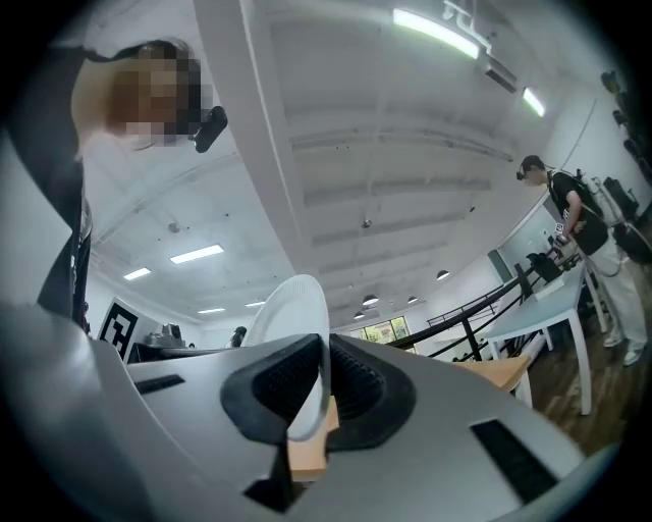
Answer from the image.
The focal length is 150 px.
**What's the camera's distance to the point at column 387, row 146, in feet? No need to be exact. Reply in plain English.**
I'd say 7 feet.

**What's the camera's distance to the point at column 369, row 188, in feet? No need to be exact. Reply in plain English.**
I'd say 10 feet.

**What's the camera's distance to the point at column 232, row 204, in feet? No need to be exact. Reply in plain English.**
I'd say 9 feet.

